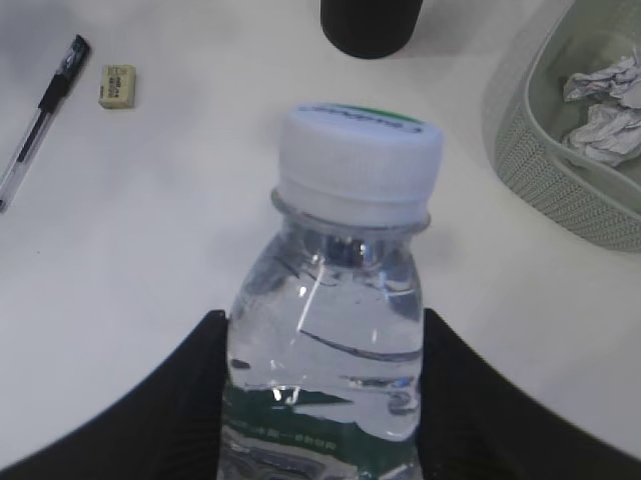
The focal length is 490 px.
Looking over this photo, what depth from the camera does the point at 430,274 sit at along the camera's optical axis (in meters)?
0.346

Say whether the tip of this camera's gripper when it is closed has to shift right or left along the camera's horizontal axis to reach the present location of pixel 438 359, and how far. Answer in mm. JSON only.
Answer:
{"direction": "right", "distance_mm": 23}

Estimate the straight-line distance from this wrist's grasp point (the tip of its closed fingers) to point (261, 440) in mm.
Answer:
31

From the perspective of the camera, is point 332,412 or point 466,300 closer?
point 332,412

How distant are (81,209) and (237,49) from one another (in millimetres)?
173

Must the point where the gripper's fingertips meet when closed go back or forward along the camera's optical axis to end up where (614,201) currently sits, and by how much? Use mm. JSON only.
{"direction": "forward", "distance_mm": 158}

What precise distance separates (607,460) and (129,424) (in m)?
0.065

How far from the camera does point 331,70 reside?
0.396m

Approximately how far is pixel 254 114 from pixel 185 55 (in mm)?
77

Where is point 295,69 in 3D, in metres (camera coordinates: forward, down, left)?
(0.395, -0.122, 0.021)

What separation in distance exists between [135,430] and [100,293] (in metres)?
0.295

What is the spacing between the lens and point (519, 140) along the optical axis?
0.307 meters

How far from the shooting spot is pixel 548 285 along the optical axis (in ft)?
1.134

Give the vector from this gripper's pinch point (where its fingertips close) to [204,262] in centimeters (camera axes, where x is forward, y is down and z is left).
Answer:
(22.4, 0.3, 8.1)

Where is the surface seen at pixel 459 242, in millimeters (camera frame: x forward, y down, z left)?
(354, 15, -98)

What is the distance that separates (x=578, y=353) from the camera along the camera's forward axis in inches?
13.05

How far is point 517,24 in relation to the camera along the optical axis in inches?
16.27

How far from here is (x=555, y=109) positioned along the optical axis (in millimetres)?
385

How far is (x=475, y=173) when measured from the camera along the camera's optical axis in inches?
14.58

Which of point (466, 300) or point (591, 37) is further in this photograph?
point (591, 37)

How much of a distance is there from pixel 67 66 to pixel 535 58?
0.335 meters

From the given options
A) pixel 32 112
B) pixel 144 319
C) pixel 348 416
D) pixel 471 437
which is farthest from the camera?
pixel 32 112

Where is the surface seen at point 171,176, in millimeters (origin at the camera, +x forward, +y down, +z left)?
(364, -33, 111)

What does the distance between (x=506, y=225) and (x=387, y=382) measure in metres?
0.287

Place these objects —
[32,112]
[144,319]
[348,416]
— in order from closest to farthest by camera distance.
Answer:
[348,416]
[144,319]
[32,112]

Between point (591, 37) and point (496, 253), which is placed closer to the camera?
point (496, 253)

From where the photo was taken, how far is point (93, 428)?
0.072 meters
